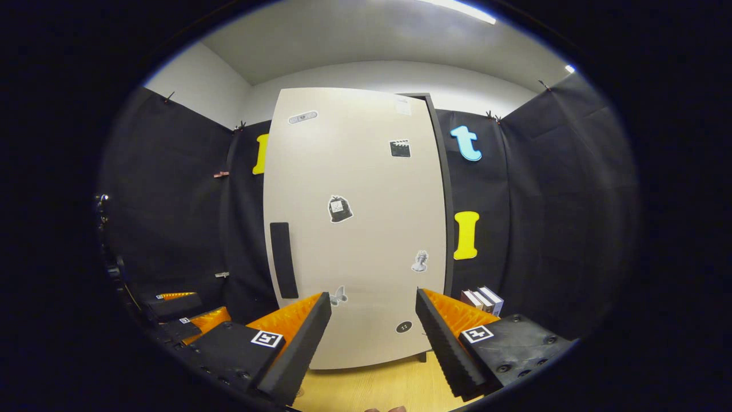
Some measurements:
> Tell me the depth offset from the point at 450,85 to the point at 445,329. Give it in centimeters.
Approximately -103.4 cm.
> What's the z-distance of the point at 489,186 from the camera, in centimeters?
The depth is 86.7 cm.
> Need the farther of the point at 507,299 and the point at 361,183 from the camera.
The point at 507,299 is further away.
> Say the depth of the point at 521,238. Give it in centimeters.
Looks like 72.1 cm.
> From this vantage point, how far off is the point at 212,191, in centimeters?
The camera is 80.7 cm from the point at 212,191.
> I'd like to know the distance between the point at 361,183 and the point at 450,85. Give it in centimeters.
Looks like 158.8 cm.
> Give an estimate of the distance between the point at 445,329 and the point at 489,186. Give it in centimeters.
Just about 105.0 cm.
